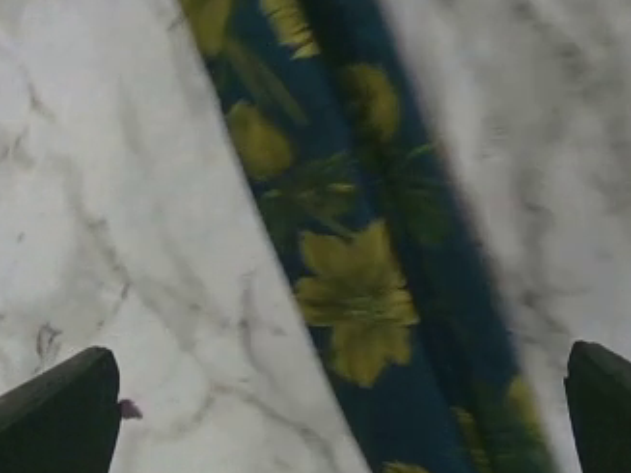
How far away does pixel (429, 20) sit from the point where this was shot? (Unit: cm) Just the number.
18.7
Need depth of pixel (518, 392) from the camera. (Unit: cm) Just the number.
19.8
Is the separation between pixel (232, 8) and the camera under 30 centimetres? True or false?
True
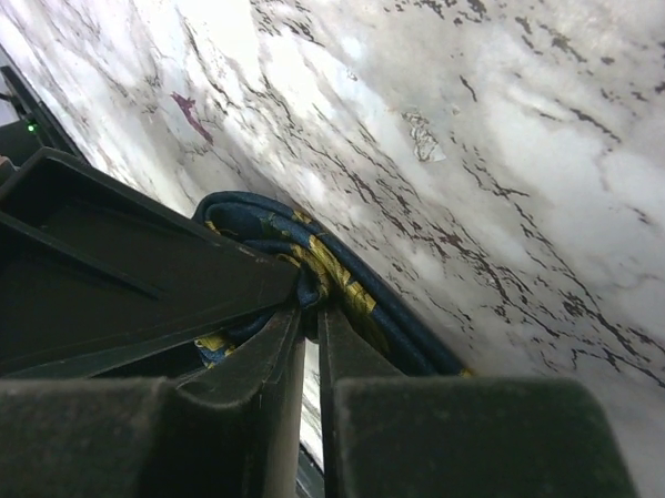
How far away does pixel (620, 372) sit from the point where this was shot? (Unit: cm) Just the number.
8.0
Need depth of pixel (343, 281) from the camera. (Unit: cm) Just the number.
13.0
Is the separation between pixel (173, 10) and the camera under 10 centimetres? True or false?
False
